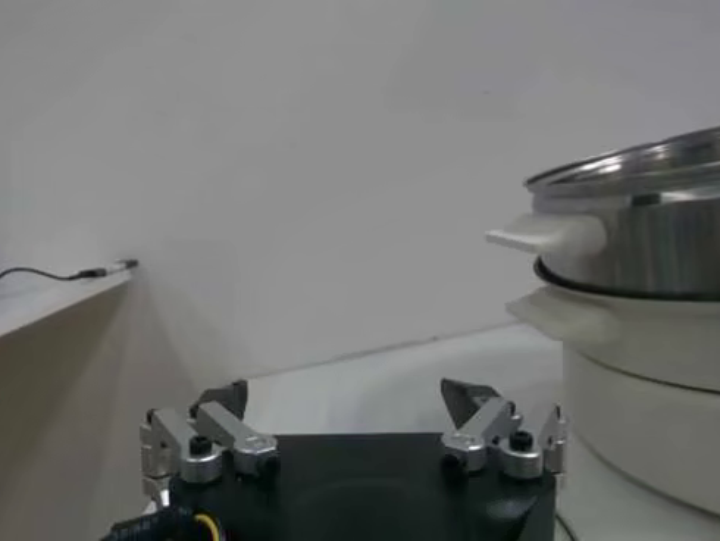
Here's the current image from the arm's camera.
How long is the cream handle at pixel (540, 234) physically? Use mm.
79
